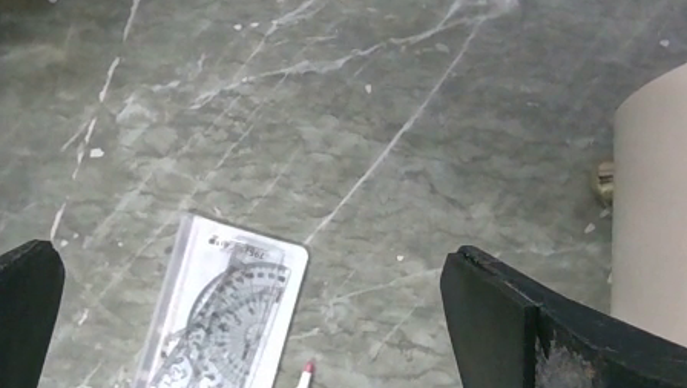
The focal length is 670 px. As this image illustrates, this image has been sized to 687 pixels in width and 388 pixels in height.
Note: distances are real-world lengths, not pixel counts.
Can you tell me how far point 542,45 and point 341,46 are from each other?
12.8 cm

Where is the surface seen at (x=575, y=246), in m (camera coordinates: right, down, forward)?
(0.141, 0.032, 0.425)

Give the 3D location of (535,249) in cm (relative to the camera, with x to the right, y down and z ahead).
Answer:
(11.7, 3.4, 42.3)

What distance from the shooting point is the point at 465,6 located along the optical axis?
43.7 cm

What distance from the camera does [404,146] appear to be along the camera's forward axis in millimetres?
424

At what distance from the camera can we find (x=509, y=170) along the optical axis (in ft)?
1.40

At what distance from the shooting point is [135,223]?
1.337ft

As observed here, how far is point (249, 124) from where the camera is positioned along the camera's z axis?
41.9cm

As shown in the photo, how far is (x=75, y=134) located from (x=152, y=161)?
0.05 meters

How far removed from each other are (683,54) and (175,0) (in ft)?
1.08

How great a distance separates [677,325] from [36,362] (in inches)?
9.52

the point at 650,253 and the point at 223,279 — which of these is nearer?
the point at 650,253

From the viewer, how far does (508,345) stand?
0.11 m

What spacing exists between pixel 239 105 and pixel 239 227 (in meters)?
0.08

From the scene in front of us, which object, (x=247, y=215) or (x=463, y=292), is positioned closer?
(x=463, y=292)

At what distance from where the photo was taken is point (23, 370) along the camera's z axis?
0.414 ft

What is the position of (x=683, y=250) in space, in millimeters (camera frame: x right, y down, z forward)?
(132, 22, 275)

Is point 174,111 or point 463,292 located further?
point 174,111

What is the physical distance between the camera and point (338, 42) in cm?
42.9

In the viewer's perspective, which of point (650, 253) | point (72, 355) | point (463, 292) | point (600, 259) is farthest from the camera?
point (600, 259)

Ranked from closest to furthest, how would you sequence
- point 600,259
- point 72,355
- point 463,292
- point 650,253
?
point 463,292
point 650,253
point 72,355
point 600,259

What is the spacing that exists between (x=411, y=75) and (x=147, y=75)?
169 millimetres

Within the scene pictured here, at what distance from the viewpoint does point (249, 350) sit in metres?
0.40
